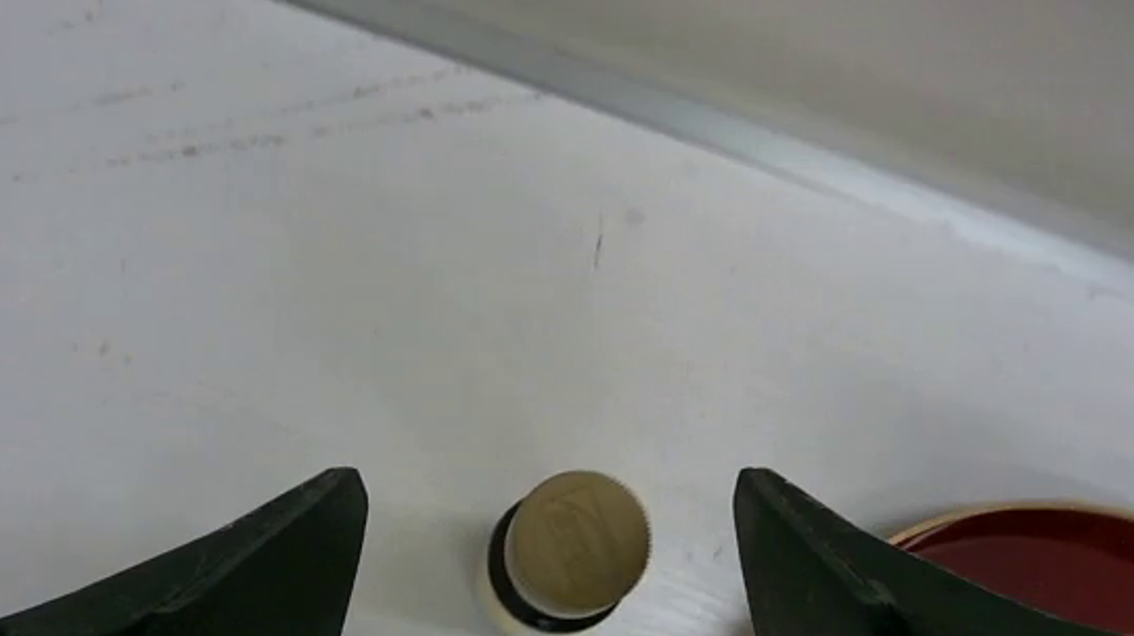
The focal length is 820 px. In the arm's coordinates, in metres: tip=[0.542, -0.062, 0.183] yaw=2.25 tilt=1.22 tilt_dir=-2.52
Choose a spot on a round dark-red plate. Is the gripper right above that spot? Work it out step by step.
Round dark-red plate: at (1116, 572)
Spot straight below the gripper: (538, 502)
Error right in the picture ≈ 0.252 m
Error up in the picture ≈ 0.005 m, ignoring height (the point only appears below the landing spot because of the viewpoint)
Picture right, in the arm's axes = (cos(yaw), sin(yaw)) = (cos(2.25), sin(2.25)) = (-0.628, 0.778)
Picture up, in the arm's axes = (-sin(yaw), cos(yaw)) = (-0.778, -0.628)
Move = error right × picture right + error up × picture up = 0.252 × (-0.628, 0.778) + 0.005 × (-0.778, -0.628) = (-0.162, 0.193) m
New position = tip + move = (0.542, -0.062) + (-0.162, 0.193) = (0.380, 0.131) m
Length of the move = √((-0.162)² + 0.193²) = 0.252 m
Lined up (within 0.02 m)? 0.252 ≥ 0.02, so no
